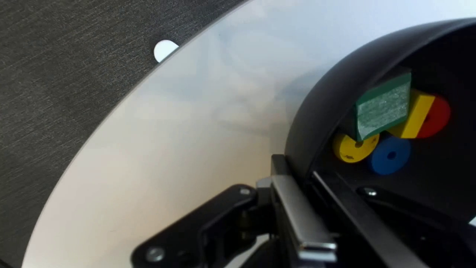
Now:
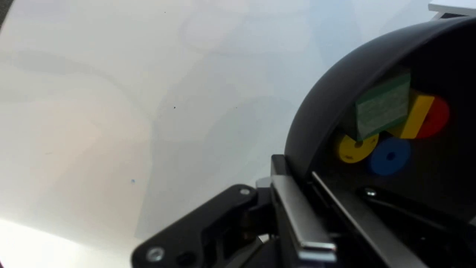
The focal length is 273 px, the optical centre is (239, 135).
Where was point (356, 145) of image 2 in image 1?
moved
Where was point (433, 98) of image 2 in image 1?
moved
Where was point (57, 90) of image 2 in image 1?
[148, 175]
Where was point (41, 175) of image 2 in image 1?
[92, 253]
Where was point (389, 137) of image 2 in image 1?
moved
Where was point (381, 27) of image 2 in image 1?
out of view
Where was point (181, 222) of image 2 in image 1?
on the gripper
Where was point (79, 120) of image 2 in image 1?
[157, 207]
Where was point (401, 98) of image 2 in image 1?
moved
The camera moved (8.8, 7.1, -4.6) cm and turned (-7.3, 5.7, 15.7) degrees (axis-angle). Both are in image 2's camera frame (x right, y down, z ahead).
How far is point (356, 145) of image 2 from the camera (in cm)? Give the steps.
Match in image 1: it moved, so can't triangulate
Estimated depth ≈ 18.3 cm
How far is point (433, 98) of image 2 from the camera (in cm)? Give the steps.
Match in image 1: it moved, so can't triangulate
Estimated depth ≈ 16.3 cm
